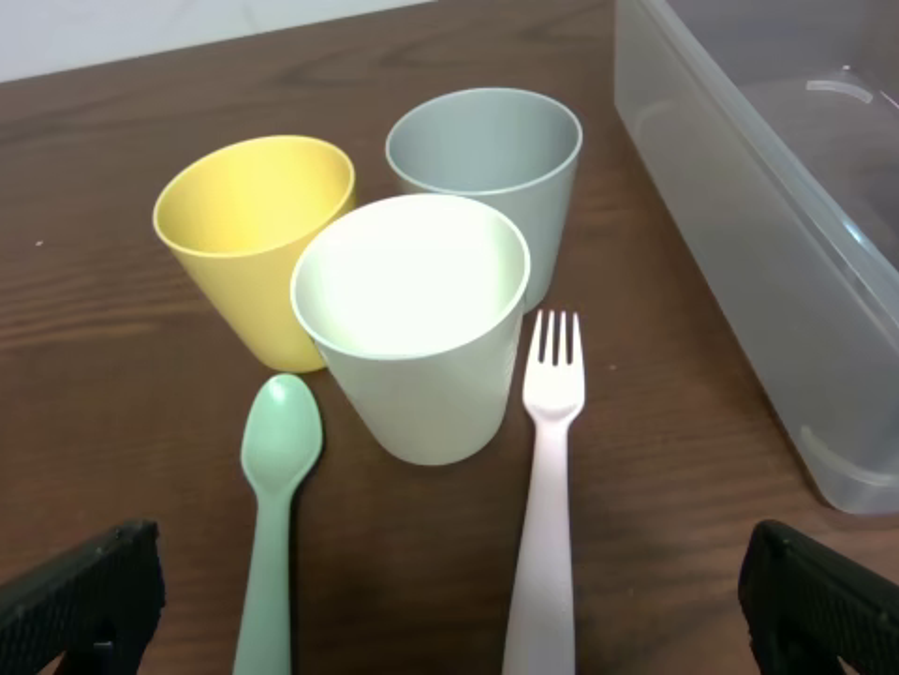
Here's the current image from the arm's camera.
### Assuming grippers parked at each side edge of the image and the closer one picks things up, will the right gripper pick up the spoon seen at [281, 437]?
no

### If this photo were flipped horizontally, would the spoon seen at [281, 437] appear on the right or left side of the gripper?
right

